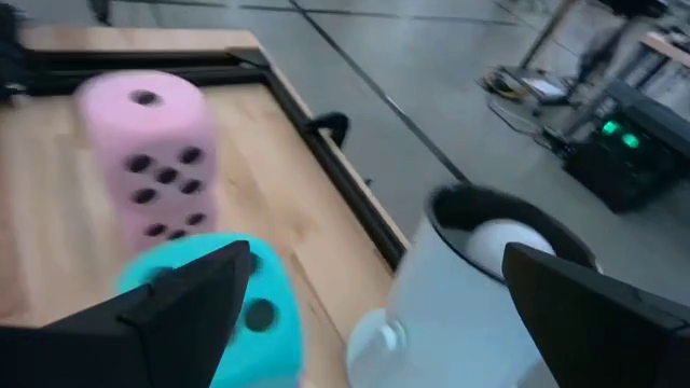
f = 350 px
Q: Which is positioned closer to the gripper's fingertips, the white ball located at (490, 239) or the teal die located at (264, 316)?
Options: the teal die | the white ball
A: the teal die
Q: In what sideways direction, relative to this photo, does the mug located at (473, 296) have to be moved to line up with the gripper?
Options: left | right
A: left
